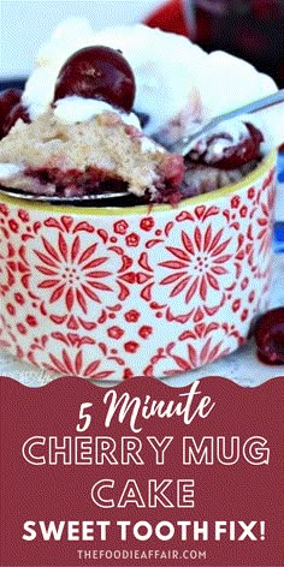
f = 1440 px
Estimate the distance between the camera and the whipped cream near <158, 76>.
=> Around 47.7 cm.
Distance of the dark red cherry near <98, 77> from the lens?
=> It's about 44.9 cm away.
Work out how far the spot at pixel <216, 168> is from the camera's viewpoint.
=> Somewhere near 45.8 cm.
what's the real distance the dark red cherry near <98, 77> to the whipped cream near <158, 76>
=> Best guess: 3.4 cm.
